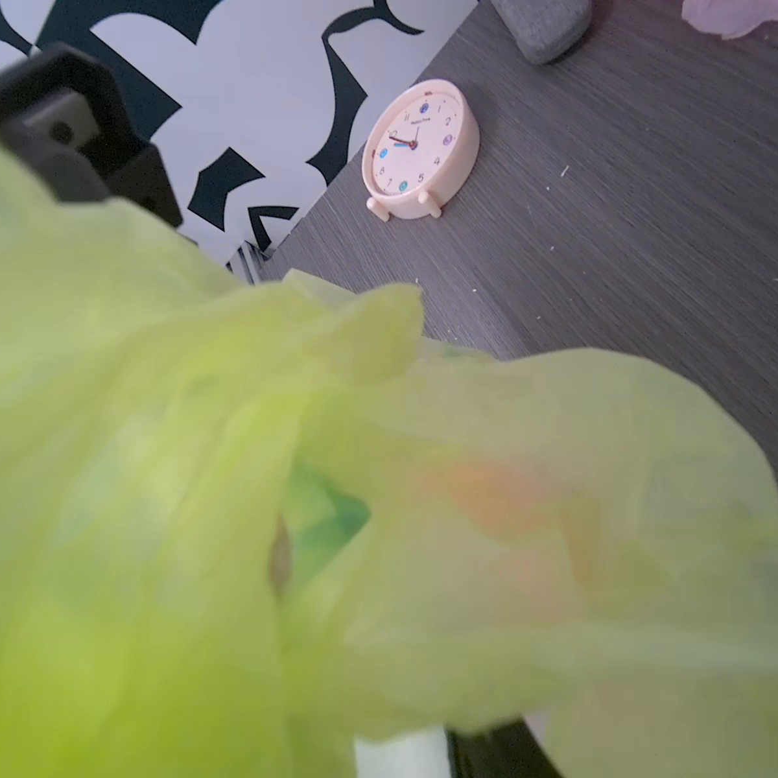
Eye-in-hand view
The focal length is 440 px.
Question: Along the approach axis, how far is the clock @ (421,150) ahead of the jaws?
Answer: 0.436 metres

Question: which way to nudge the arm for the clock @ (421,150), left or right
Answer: right

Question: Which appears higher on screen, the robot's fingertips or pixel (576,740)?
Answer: the robot's fingertips

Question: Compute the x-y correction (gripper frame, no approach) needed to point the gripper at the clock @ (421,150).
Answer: right 0.034 metres, then up 0.096 metres

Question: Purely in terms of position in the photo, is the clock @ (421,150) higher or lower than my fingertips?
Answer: higher

